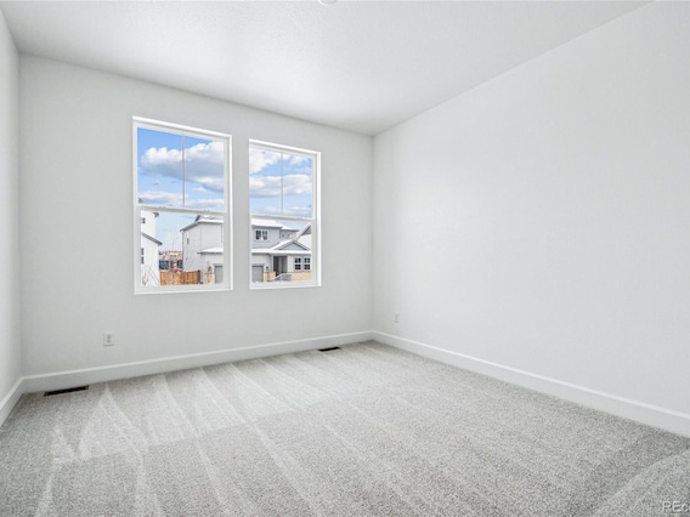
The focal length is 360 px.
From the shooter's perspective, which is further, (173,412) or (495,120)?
(495,120)

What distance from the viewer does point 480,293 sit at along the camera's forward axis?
3478 mm

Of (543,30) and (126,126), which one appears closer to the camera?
(543,30)

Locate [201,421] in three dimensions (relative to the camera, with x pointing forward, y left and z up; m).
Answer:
(2.45, 0.96, -1.09)

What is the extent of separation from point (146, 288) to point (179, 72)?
6.56 ft

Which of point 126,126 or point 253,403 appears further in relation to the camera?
point 126,126

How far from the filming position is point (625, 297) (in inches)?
97.2

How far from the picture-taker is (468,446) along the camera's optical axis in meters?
2.10

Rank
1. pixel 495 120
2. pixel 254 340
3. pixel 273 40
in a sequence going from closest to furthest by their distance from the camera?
pixel 273 40
pixel 495 120
pixel 254 340

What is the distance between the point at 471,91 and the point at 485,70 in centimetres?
34

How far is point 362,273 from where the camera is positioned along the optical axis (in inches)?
191

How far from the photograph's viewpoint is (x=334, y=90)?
3609mm

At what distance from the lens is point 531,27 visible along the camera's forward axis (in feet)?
8.56

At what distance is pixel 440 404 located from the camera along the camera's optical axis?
2710 millimetres

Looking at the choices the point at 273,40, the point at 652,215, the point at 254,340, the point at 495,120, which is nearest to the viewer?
the point at 652,215

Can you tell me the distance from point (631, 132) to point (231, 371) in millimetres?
3752

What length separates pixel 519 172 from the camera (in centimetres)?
313

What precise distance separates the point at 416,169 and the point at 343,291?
1.76 meters

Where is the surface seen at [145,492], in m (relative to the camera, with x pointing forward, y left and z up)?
(1.71, 0.93, -1.09)

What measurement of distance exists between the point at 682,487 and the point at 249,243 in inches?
147

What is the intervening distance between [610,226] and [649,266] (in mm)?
358

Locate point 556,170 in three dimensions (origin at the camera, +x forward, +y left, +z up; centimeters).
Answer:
(286, -168, 70)

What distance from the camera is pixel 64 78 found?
314 centimetres
